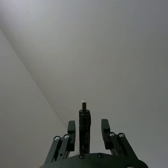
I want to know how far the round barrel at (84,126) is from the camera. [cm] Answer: 14.8 cm.
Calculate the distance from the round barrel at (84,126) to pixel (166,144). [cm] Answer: 39.2 cm.
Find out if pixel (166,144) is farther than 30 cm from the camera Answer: Yes.
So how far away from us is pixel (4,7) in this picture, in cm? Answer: 59.1 cm.
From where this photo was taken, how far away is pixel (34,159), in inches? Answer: 27.7 in.
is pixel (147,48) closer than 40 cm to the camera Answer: Yes.
